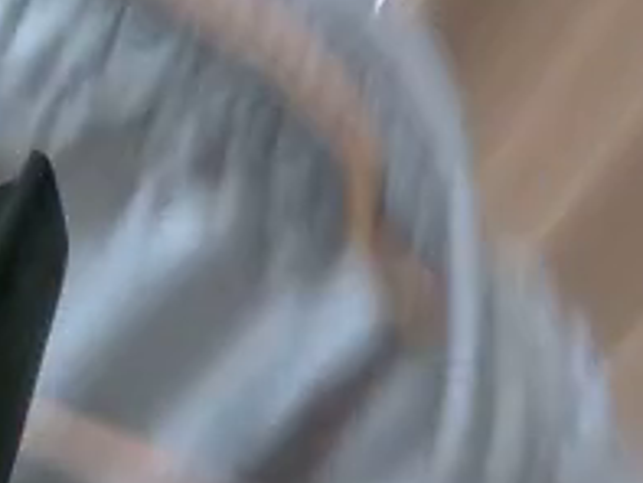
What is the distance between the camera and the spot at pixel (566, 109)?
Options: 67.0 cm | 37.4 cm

67.0 cm

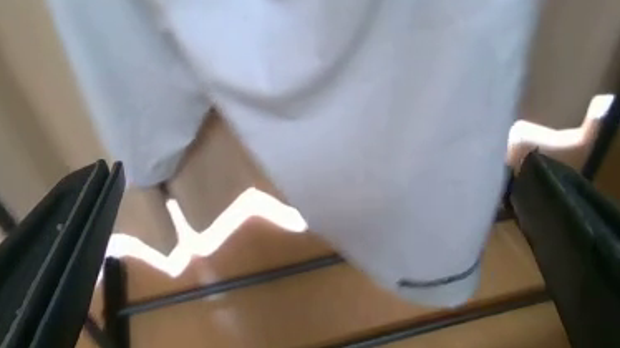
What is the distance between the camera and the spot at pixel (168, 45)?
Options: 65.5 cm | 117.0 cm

65.5 cm

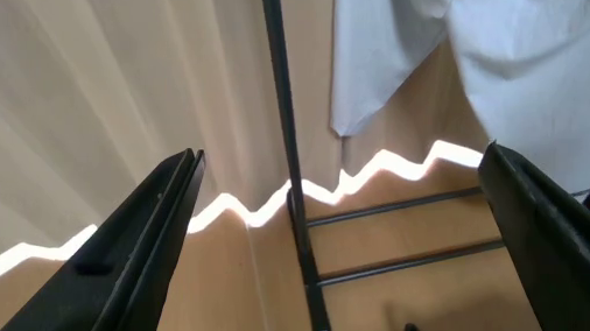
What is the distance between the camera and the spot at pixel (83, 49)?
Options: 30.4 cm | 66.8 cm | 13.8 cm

66.8 cm

